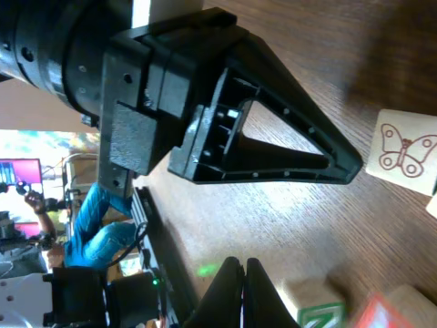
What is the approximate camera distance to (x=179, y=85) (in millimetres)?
97

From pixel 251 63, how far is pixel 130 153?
5.9cm

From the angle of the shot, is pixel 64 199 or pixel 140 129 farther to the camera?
pixel 64 199

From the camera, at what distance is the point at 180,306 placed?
1.258 ft

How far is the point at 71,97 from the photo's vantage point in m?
0.14

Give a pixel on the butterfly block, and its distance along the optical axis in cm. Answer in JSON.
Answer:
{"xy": [411, 151], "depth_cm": 11.3}

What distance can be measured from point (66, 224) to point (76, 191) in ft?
0.81

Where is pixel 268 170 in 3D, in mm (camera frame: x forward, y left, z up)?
(141, -24, -3)

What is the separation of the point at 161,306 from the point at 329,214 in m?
0.30

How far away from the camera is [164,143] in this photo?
0.12 m

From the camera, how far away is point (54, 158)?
7.894ft

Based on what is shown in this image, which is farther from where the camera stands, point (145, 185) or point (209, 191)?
point (145, 185)

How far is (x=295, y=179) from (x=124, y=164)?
0.08 m

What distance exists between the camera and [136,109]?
104mm

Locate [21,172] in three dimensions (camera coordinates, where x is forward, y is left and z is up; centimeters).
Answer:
(230.7, 146.6, -5.7)

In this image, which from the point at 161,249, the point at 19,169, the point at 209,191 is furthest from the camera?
the point at 19,169

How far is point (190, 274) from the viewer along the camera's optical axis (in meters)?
0.39

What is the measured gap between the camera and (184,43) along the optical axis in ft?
0.34
